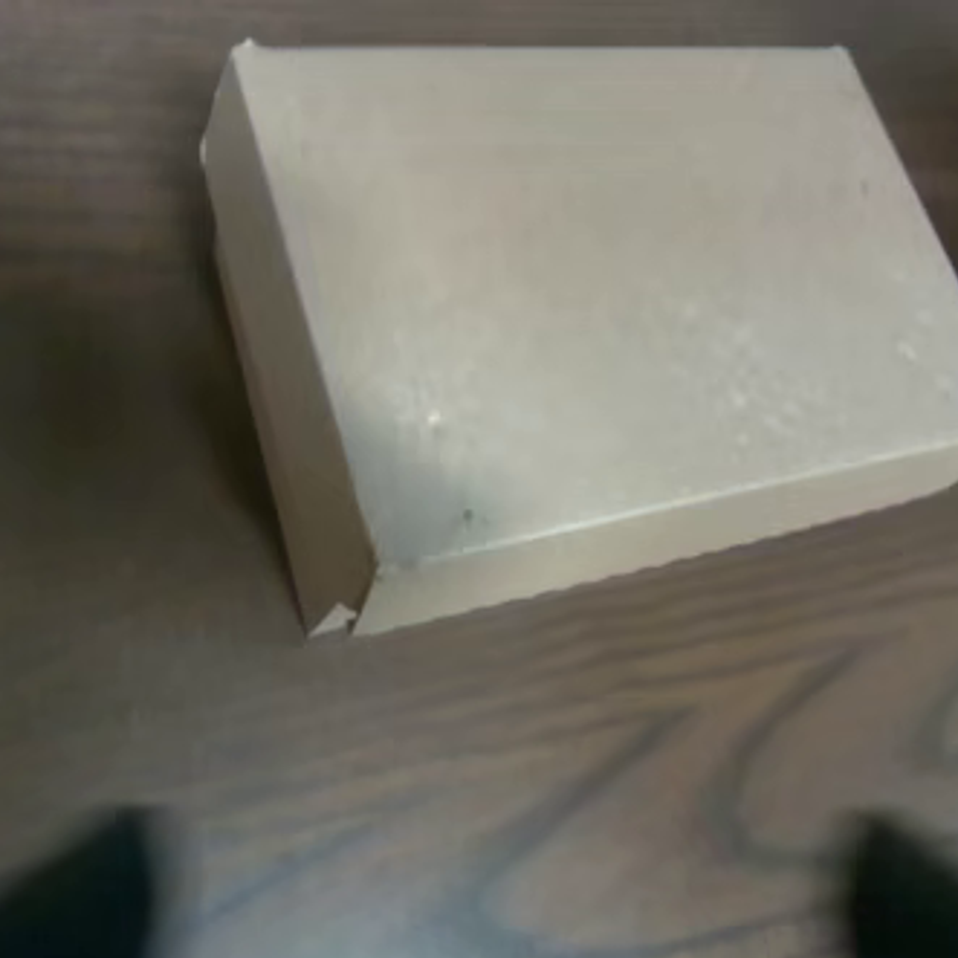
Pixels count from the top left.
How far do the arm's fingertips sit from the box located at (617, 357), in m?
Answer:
Roughly 0.155 m
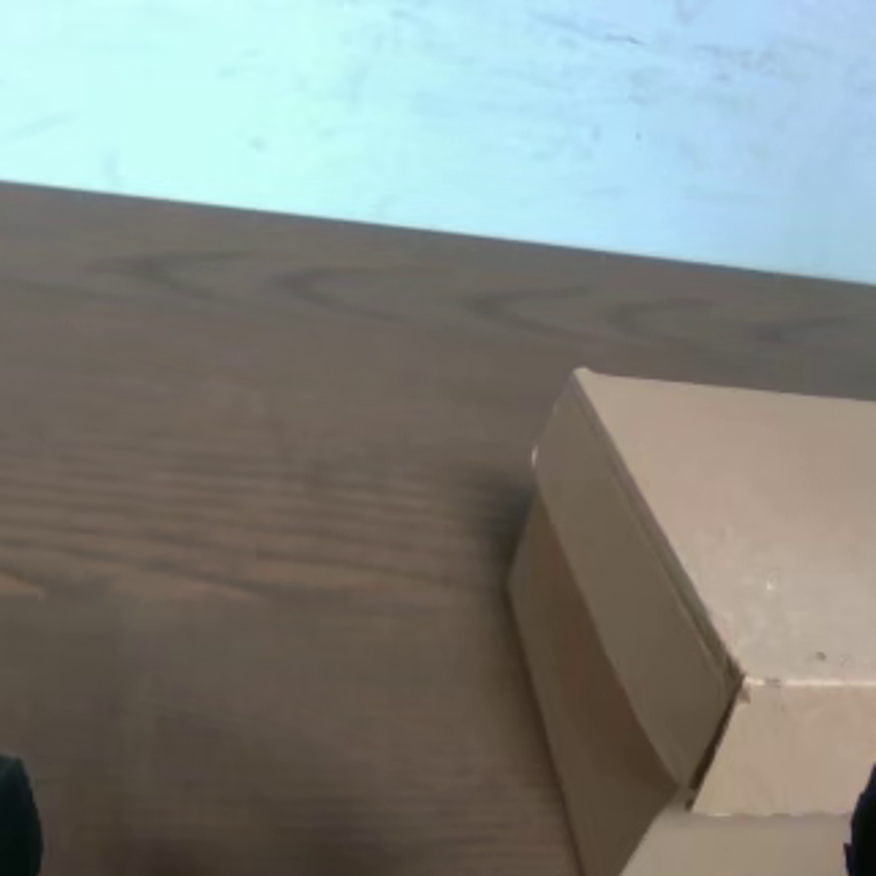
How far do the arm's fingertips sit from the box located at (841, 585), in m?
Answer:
Roughly 0.158 m
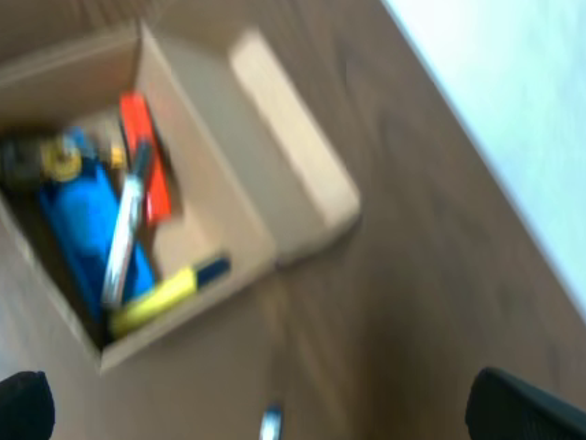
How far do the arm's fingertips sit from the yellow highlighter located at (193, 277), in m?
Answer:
Roughly 0.276 m
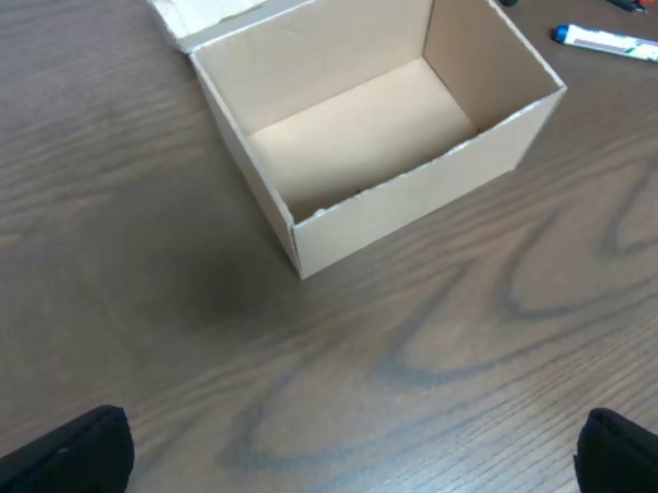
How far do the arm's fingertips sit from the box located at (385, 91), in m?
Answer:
Roughly 0.359 m
